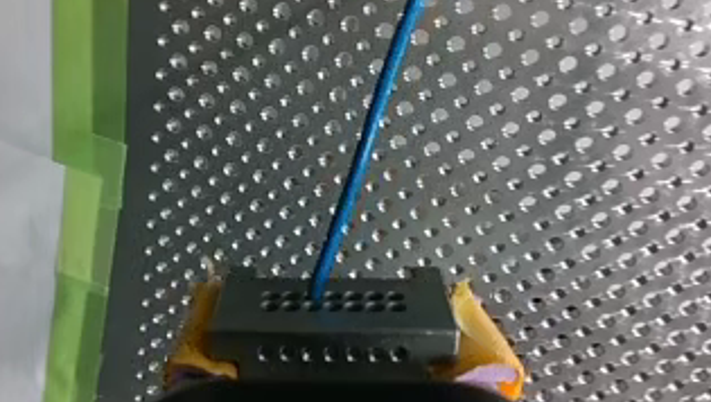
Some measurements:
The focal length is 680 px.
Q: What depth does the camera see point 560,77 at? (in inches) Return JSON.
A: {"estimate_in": 14.7}
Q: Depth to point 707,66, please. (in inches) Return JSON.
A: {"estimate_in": 14.2}
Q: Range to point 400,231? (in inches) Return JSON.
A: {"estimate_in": 16.4}
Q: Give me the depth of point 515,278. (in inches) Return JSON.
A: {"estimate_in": 16.3}
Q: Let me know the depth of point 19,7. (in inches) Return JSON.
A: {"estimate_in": 16.4}
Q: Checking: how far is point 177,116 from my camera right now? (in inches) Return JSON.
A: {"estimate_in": 16.5}
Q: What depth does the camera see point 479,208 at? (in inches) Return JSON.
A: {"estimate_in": 15.9}
